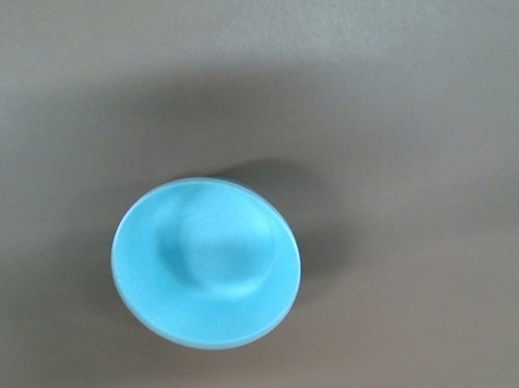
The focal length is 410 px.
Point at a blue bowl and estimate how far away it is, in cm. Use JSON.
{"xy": [207, 259], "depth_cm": 30.7}
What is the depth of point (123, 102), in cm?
26.4
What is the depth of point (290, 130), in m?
0.27
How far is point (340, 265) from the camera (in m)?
0.31
